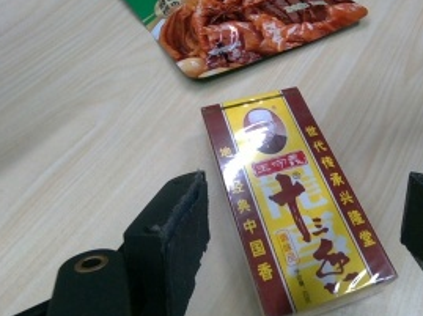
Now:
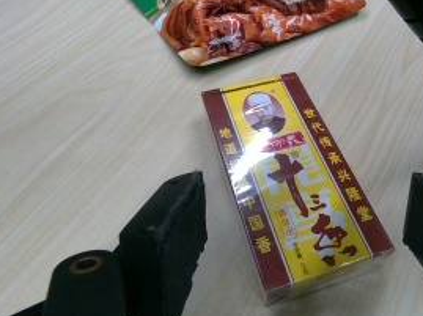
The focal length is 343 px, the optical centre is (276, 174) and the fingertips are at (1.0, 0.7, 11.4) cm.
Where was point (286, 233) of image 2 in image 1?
[288, 259]
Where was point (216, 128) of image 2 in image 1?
[216, 146]
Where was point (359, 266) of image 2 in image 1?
[361, 292]
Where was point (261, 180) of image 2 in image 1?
[263, 202]
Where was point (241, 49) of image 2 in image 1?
[241, 60]
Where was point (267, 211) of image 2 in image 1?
[269, 236]
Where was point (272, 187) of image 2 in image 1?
[274, 211]
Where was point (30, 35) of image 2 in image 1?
[25, 41]
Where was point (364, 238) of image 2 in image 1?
[366, 264]
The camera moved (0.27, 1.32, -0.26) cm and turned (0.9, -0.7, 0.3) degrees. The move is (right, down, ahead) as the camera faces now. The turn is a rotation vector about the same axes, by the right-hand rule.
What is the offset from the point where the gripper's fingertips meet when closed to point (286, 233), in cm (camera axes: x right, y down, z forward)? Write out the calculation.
Match in image 1: (288, 259)
Lens distortion: small
Without the rotation = (288, 259) rotated by (-0.9, 0.7, -0.3) degrees = (293, 265)
Parallax in y = 265 − 233 = 32 px
Pixels from centre = 265 − 174 = 91 px
Depth = (focal length × move down − pixels from centre × move ahead) / parallax = (343 × 1.32 − 91 × (-0.26)) / 32 = (452.76 − (-23.66)) / 32 = 476.42 / 32 = 14.9 cm
Right of the camera = (x − centre x) × depth / focal length = (286 − 276) × 14.9 / 343 = 0.4 cm
Down from the camera = (y − centre y) × depth / focal length = (233 − 174) × 14.9 / 343 = 2.6 cm
Offset = (right, down, depth) − fingertips = (0.4, 2.6, 14.9) − (1.0, 0.7, 11.4) = (-0.6, 1.9, 3.5) cm
Between the fingers? no
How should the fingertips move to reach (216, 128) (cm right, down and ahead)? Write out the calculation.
Match in image 1: (216, 146)
Lens distortion: small
Without the rotation = (216, 146) rotated by (-0.9, 0.7, -0.3) degrees = (220, 152)
Parallax in y = 152 − 128 = 24 px
Pixels from centre = 152 − 174 = -22 px
Depth = (focal length × move down − pixels from centre × move ahead) / parallax = (343 × 1.32 − (-22) × (-0.26)) / 24 = (452.76 − 5.72) / 24 = 447.04 / 24 = 18.6 cm
Right of the camera = (x − centre x) × depth / focal length = (216 − 276) × 18.6 / 343 = -3.3 cm
Down from the camera = (y − centre y) × depth / focal length = (128 − 174) × 18.6 / 343 = -2.5 cm
Offset = (right, down, depth) − fingertips = (-3.3, -2.5, 18.6) − (1.0, 0.7, 11.4) = (-4.3, -3.2, 7.2) cm
Between the fingers? no
